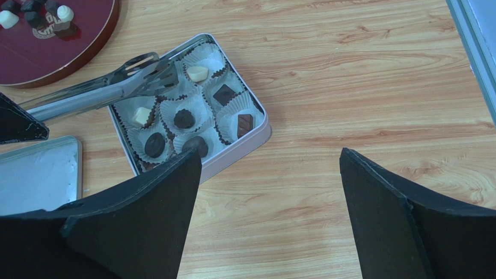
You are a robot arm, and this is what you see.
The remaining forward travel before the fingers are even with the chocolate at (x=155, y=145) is 14.6 cm.
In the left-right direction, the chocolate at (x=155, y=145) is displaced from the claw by 16.6 cm left.
